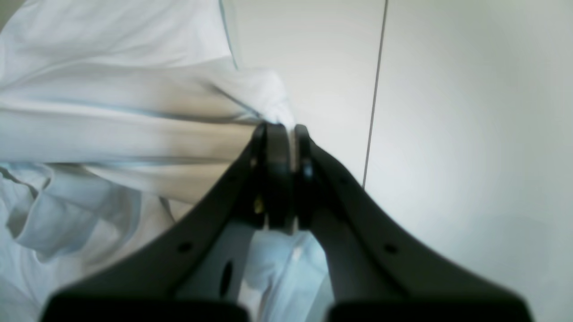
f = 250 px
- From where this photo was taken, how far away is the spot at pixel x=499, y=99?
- around 17.3 cm
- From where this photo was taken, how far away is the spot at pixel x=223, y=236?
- around 6.5 cm
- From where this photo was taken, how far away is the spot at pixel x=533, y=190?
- around 17.4 cm
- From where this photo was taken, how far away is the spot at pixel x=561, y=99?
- around 16.9 cm
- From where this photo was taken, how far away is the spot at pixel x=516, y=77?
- around 17.1 cm
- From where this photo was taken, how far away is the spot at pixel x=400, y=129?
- around 18.2 cm
